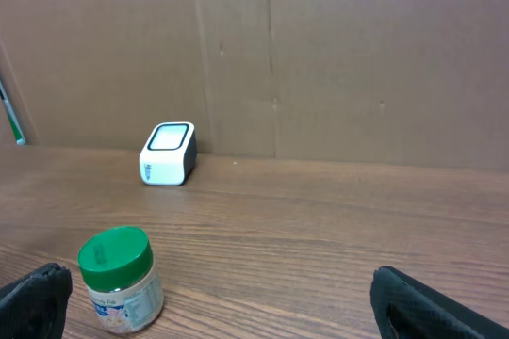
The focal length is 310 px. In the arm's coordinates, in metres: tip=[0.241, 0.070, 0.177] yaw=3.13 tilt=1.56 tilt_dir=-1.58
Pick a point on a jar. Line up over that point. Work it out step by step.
Jar: at (117, 263)
Where the gripper would land: below the image
Offset right in the image ~ -0.107 m
Offset up in the image ~ 0.132 m
Image right, in the arm's axes = (cos(yaw), sin(yaw)) = (cos(3.13), sin(3.13)) = (-1.000, 0.012)
Image up, in the arm's axes = (-sin(yaw), cos(yaw)) = (-0.012, -1.000)
Move = offset right * image right + offset up * image up = -0.107 * (-1.000, 0.012) + 0.132 * (-0.012, -1.000) = (0.105, -0.133) m
Target = tip + move = (0.241, 0.070) + (0.105, -0.133) = (0.346, -0.063) m
Distance to move = sqrt(0.105**2 + (-0.133)**2) = 0.169 m
Lined up before the move (within 0.02 m)? 0.169 >= 0.02, so no
